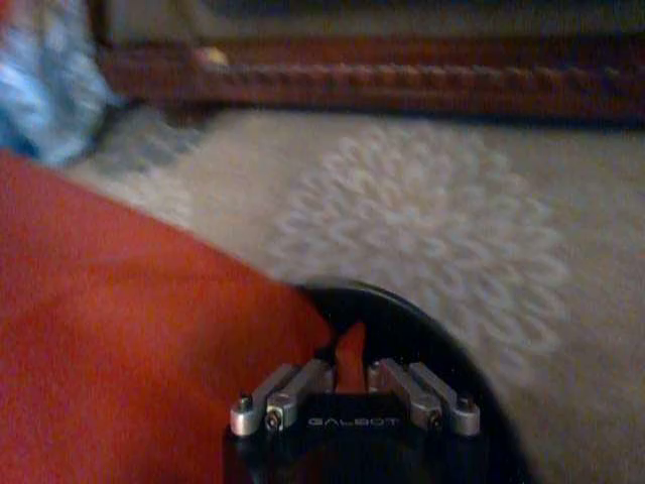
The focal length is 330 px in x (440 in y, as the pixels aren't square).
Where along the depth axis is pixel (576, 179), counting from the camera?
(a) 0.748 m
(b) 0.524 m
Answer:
(b)
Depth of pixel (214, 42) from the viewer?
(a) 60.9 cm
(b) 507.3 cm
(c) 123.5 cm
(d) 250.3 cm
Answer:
(a)
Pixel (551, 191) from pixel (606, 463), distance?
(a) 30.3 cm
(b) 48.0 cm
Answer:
(a)
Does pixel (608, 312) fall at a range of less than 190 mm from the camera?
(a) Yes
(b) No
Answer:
(b)
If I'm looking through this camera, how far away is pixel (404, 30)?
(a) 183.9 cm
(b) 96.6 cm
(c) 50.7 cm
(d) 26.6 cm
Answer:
(c)
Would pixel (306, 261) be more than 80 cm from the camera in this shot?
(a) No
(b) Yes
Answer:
(a)
